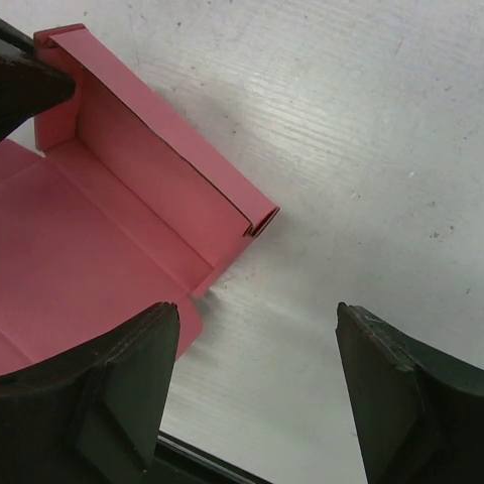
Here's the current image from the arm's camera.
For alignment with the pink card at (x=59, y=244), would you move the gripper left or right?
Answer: With the gripper as reference, the pink card at (x=59, y=244) sits to the left.
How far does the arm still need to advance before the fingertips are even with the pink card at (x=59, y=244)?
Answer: Measured along the approach axis, the fingertips are short of the pink card at (x=59, y=244) by 52 millimeters.
